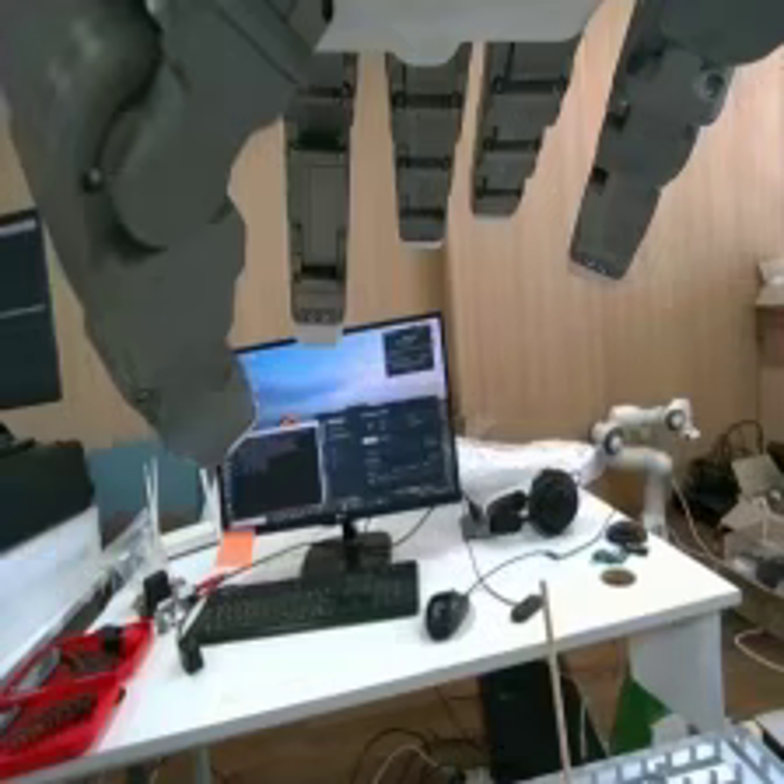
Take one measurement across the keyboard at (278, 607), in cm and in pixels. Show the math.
True span ≈ 43.2 cm
Edge pixels: (195, 619), (417, 588)
Apparent span = √((417 - 195)² + (619 - 588)²) = 224 px
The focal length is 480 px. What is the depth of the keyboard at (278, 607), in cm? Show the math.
Depth = focal length · true span / apparent span = 480 · 43.2 / 224 = 92.6 cm
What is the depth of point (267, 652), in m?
0.815
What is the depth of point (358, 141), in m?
2.722
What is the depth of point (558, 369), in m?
2.681
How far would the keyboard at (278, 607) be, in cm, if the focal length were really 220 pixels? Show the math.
Depth = focal length · true span / apparent span = 220 · 43.2 / 224 = 42.4 cm
